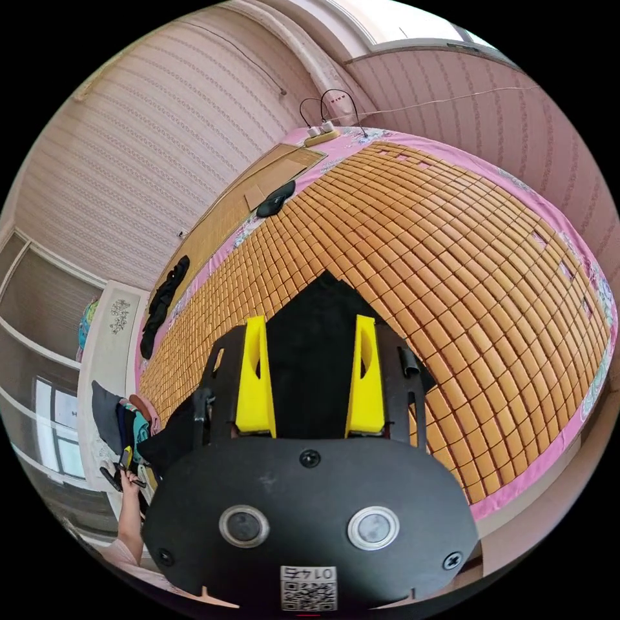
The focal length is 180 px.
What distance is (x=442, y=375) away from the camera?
6.97 inches

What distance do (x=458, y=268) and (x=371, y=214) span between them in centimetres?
19.7

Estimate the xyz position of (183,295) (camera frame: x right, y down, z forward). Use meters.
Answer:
(-0.595, -0.100, 0.754)

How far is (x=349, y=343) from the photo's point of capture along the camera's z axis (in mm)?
255

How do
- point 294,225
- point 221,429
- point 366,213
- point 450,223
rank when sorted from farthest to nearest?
point 294,225
point 366,213
point 450,223
point 221,429

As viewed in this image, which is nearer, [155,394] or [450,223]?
[450,223]

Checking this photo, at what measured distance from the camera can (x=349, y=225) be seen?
336 mm

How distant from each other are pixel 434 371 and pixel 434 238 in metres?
0.203

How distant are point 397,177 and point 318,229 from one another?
0.228 metres

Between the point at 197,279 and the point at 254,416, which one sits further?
the point at 197,279

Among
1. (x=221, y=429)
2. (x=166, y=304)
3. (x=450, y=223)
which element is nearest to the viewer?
(x=221, y=429)

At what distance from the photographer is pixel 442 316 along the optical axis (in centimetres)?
19.9

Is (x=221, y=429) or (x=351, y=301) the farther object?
(x=351, y=301)

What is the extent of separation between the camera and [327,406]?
0.239 m

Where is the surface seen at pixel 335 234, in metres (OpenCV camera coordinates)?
(0.057, -0.167, 0.347)

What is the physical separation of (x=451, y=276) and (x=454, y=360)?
0.382 ft

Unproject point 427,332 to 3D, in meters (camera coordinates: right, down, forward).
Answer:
(0.154, 0.021, 0.203)

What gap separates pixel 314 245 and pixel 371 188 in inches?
7.72

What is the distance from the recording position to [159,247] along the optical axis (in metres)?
1.203

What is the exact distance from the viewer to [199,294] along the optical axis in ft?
2.057

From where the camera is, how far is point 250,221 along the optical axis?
23.58 inches

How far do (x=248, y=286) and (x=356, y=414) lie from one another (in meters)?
0.437

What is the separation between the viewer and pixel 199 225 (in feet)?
3.523
